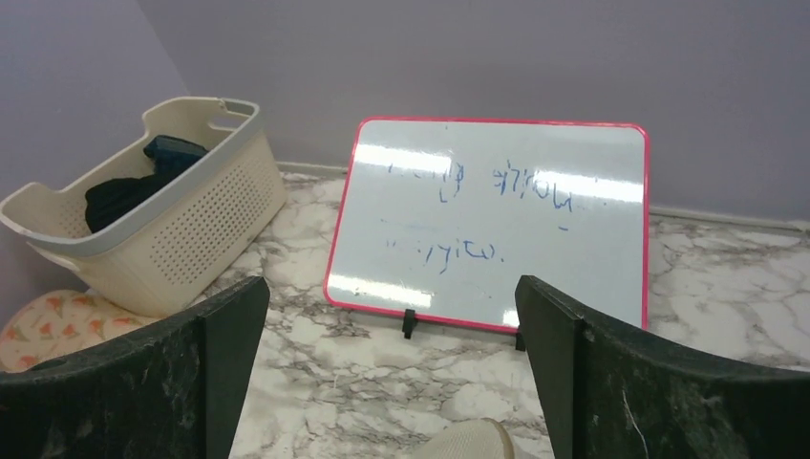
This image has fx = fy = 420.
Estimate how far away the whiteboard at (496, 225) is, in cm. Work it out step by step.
Actual span ≈ 41.7 cm
Edge pixels: (337, 220), (646, 230)
Apparent span = √((646 − 337)² + (230 − 220)²) = 309 px
Distance = focal length × actual span ÷ apparent span = 420 × 41.7 ÷ 309 = 56.7 cm
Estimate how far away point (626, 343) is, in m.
0.084
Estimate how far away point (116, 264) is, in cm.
55.0
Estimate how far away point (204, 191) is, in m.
0.630
